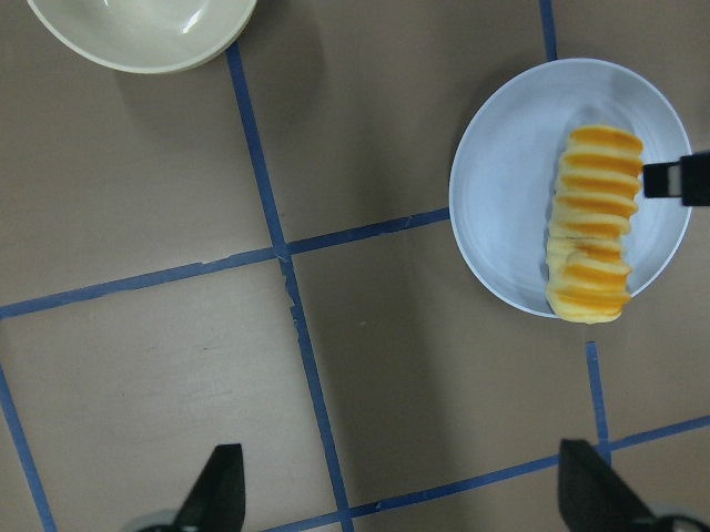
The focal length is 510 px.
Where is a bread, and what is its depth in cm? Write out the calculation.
Pixel: (597, 183)
Endpoints: (583, 321), (602, 126)
Span in pixels = sqrt((602 - 583)^2 + (321 - 126)^2) = 196 px
Physical span ≈ 14.9 cm
Depth = focal length * physical span / span in pixels = 510 * 14.9 / 196 = 38.8 cm
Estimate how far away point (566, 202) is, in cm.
39.5
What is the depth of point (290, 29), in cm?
38.9
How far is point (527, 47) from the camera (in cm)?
41.0
